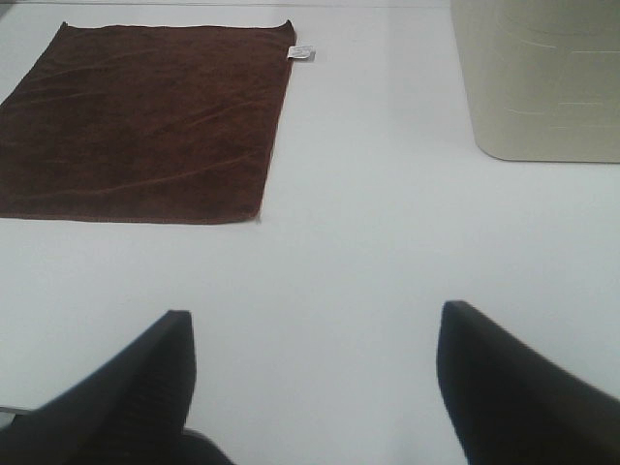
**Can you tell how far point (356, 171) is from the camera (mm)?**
Its depth is about 470 millimeters.

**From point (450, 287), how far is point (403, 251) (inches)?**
roughly 1.9 inches

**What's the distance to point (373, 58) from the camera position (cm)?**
Roughly 58.5 centimeters.

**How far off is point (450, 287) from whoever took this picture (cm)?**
39.0 centimeters or so.

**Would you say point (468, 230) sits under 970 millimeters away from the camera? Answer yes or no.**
yes

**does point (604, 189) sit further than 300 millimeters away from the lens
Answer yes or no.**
yes

